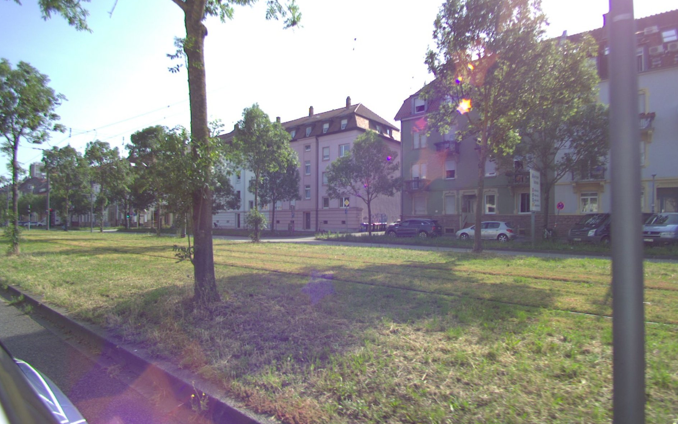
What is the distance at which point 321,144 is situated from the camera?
46.0 m

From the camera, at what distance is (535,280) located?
25.2 ft

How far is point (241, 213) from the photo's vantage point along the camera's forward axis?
182ft

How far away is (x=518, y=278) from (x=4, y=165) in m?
17.2

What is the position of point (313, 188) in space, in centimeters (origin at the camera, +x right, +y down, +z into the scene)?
(-333, -296, 4653)

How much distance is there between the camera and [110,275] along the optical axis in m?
8.27

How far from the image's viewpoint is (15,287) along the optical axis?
7123 mm

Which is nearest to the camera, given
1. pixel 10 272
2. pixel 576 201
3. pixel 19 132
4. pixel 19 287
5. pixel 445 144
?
pixel 19 287

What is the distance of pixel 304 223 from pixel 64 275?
39487 mm

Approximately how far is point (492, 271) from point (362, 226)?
33.4m

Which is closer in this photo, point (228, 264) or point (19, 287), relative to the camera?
point (19, 287)

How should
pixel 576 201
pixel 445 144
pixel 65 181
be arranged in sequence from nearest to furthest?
pixel 576 201 → pixel 445 144 → pixel 65 181

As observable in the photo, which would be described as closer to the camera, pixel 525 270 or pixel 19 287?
pixel 19 287

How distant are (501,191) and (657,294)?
2800 centimetres

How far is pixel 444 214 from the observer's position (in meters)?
36.0

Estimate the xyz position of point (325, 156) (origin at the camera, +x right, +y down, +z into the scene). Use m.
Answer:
(-1.68, -6.88, 45.85)

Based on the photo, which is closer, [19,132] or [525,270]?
[525,270]

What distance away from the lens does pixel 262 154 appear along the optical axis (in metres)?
20.1

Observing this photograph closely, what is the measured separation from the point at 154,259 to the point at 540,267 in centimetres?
1217

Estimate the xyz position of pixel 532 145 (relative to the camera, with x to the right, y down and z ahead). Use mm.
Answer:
(11429, -3806, 21397)

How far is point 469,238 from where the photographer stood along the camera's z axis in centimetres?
2404

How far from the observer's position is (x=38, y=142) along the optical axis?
12506 millimetres

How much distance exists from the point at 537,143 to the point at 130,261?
21458mm
